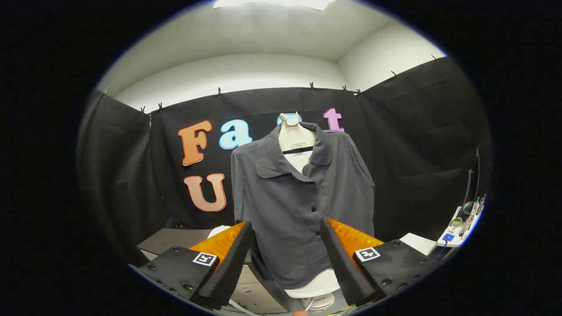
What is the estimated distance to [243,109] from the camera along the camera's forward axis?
1.03 metres

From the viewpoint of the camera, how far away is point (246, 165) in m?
0.41

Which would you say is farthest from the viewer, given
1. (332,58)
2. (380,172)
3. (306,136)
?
(332,58)

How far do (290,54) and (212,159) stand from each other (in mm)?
2083

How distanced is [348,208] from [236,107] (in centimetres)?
107.9

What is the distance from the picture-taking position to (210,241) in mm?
87

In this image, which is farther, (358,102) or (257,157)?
(358,102)

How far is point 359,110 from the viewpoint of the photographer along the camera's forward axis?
128.7 centimetres

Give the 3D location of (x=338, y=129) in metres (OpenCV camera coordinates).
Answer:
(0.489, -0.317, 1.208)

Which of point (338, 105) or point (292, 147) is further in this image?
point (338, 105)

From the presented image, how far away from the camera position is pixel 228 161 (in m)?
0.97

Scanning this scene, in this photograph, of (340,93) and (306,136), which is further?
(340,93)

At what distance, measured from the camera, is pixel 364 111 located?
1.26 m

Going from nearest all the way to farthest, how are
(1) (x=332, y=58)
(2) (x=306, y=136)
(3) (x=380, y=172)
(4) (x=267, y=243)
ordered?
(4) (x=267, y=243)
(2) (x=306, y=136)
(3) (x=380, y=172)
(1) (x=332, y=58)

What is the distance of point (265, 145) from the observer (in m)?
0.42

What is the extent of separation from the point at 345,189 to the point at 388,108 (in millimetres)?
1197

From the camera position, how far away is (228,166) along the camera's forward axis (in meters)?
0.97

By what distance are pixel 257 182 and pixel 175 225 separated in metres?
1.12

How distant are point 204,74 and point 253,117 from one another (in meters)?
1.11

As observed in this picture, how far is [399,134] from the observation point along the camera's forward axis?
0.92 metres

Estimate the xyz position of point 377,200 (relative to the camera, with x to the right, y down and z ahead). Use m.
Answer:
(0.916, 0.462, 1.126)

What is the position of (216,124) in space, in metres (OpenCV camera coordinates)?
(-0.525, -0.308, 0.965)

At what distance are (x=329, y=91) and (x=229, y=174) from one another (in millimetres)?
1284
